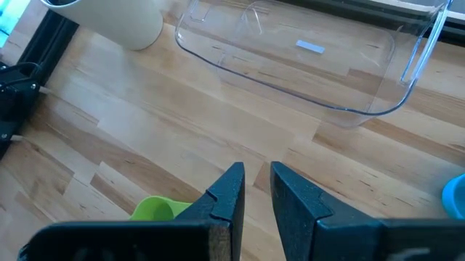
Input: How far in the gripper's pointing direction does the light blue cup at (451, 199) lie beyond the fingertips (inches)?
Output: 4.1
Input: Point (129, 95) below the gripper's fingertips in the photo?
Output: no
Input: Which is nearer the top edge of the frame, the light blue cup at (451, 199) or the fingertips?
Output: the fingertips
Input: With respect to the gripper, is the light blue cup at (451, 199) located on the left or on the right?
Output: right
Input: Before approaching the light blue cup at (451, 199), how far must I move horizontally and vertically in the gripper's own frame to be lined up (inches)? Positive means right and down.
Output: 8.2, 3.7
